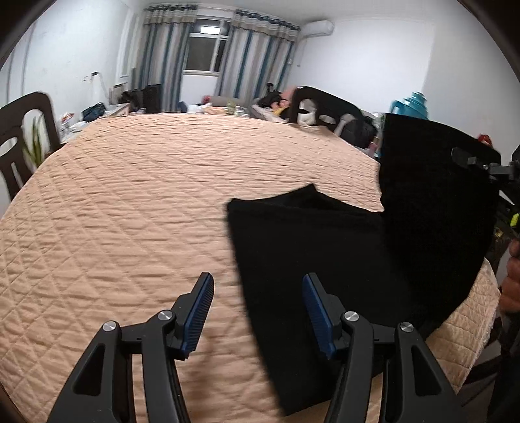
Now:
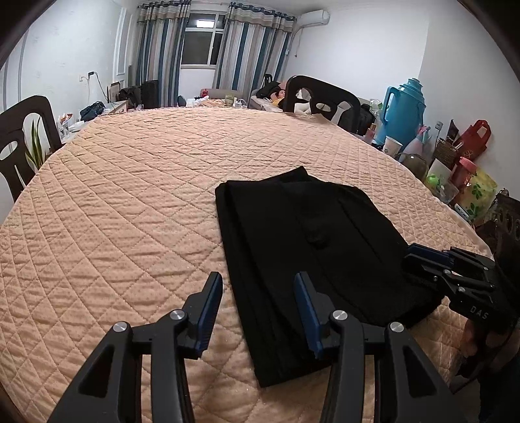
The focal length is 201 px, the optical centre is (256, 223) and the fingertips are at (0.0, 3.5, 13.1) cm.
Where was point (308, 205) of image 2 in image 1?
[321, 227]
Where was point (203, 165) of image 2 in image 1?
[209, 177]
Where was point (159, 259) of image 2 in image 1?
[164, 282]
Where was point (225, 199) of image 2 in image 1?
[234, 218]
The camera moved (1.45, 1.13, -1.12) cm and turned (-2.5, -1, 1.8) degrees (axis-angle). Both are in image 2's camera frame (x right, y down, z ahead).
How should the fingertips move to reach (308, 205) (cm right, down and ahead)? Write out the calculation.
Same point in image 1: (321, 227)
Lens distortion: too large to triangulate
Depth ≈ 18.7 cm
Right of the camera = (x - centre x) * depth / focal length = (308 - 256) * 18.7 / 201 = 4.8 cm
Down from the camera = (y - centre y) * depth / focal length = (205 - 223) * 18.7 / 201 = -1.7 cm
From the fingertips = (right, down, depth) - fingertips = (4.8, -1.7, 18.7) - (0.0, 3.5, 13.1) = (4.8, -5.2, 5.6) cm
Between the fingers? no
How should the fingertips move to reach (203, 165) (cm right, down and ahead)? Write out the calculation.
Same point in image 1: (209, 177)
Lens distortion: small
With the camera's turn undone = (209, 177) rotated by (2.5, 1, -1.8) degrees = (211, 169)
Disparity in x = 211 - 203 = 8 px, too small to triangulate
Depth ≈ 27.4 cm
Right of the camera ≈ -7.7 cm
Down from the camera ≈ -8.5 cm
From the fingertips = (right, down, depth) - fingertips = (-7.7, -8.5, 27.4) - (0.0, 3.5, 13.1) = (-7.7, -12.0, 14.3) cm
Between the fingers? no
